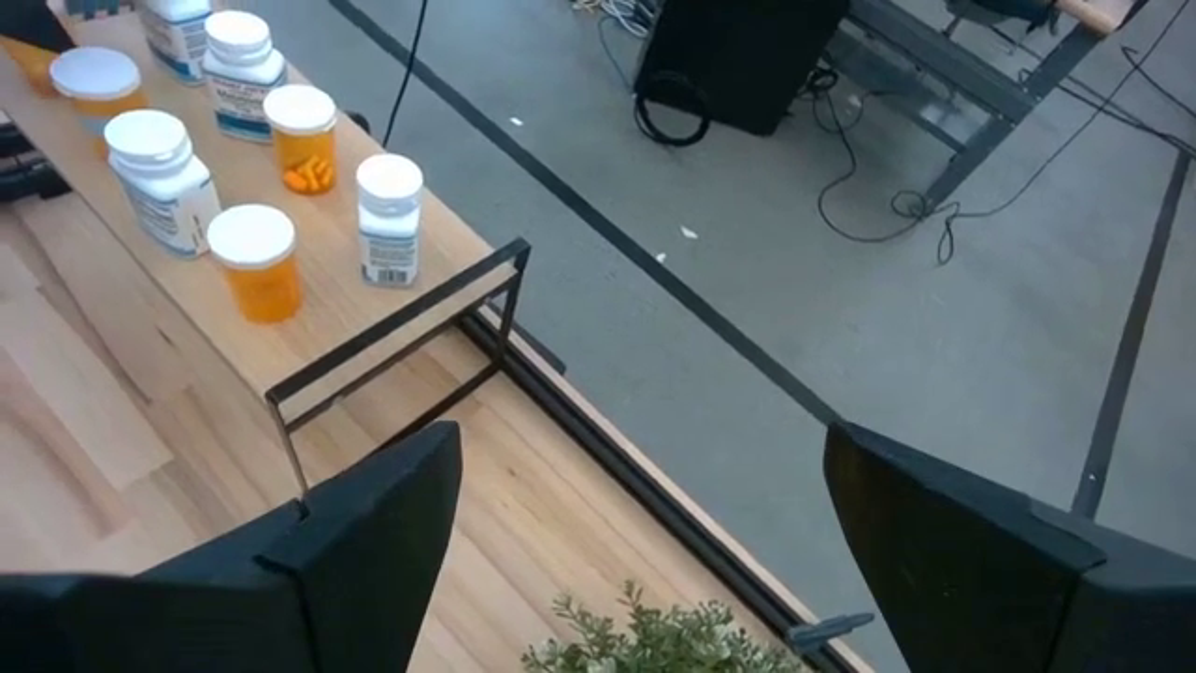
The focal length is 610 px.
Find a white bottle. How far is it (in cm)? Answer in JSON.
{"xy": [163, 176], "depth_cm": 35.3}
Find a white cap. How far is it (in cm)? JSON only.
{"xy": [251, 230], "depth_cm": 34.9}
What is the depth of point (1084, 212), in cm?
286.8
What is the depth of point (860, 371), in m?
1.917
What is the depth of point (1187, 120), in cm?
357.6
